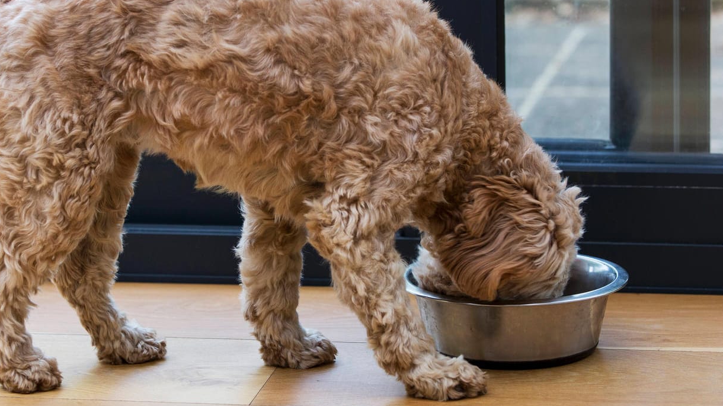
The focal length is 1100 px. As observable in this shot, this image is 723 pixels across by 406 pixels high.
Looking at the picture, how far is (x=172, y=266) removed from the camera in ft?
13.6

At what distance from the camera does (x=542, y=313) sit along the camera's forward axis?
3135mm

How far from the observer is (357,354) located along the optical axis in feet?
11.1

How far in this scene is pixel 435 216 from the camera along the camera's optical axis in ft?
10.2

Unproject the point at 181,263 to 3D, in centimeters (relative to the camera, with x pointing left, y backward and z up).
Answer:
(68, -413, -23)

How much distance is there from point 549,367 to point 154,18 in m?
1.51

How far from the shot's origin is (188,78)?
2.83 meters

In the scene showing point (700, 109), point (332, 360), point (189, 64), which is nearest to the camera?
point (189, 64)

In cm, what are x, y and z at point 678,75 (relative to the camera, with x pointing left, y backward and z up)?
(-112, -391, 45)

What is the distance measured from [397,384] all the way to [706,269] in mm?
1384

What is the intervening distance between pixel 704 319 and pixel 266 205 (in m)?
1.51

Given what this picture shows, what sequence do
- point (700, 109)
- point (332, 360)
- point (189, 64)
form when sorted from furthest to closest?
point (700, 109), point (332, 360), point (189, 64)

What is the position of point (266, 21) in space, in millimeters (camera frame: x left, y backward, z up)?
(245, -2824, 470)

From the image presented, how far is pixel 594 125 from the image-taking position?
4.04 m

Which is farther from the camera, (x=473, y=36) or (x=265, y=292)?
(x=473, y=36)

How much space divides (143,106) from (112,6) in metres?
0.27

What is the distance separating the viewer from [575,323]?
320 cm

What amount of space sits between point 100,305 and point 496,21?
5.56 ft

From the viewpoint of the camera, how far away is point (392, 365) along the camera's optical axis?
9.76 ft

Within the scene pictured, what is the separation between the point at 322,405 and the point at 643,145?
168cm

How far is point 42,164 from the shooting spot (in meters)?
2.86

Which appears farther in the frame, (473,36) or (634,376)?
(473,36)

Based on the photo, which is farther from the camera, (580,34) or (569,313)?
(580,34)
